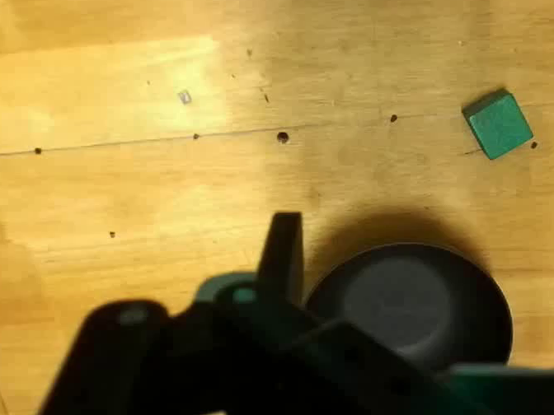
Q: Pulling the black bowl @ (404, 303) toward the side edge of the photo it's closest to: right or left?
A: Right
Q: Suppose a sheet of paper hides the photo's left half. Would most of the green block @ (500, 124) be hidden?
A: No
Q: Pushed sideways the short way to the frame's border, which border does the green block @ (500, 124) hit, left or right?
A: Right
